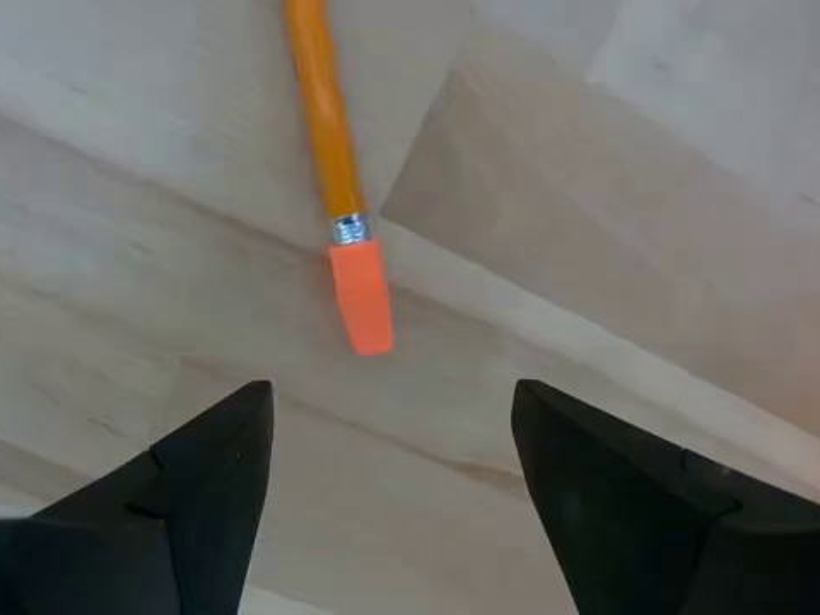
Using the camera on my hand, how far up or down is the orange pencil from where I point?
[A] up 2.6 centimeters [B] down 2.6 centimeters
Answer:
[A] up 2.6 centimeters
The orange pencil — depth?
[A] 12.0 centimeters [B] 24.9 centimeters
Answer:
[A] 12.0 centimeters
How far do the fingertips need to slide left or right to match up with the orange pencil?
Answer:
left 0.7 centimeters
